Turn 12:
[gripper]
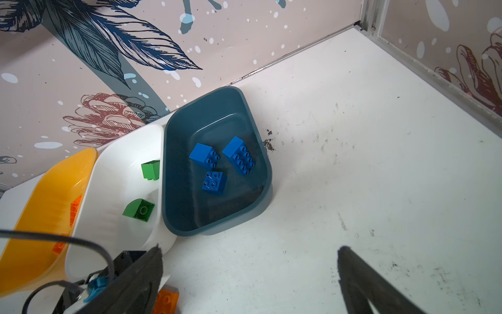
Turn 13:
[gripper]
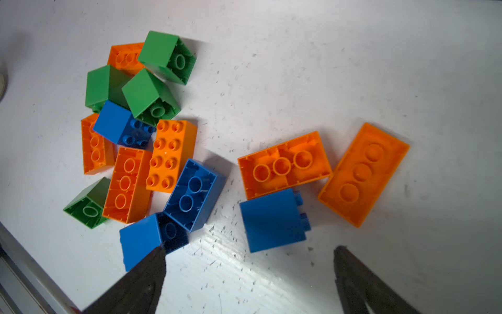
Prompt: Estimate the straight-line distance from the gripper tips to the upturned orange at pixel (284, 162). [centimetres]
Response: 6.8

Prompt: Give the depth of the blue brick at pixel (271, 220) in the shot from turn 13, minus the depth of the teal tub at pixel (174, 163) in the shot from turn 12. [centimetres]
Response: -19.3

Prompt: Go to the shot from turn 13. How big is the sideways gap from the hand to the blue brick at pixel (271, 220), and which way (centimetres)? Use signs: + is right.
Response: 1.5

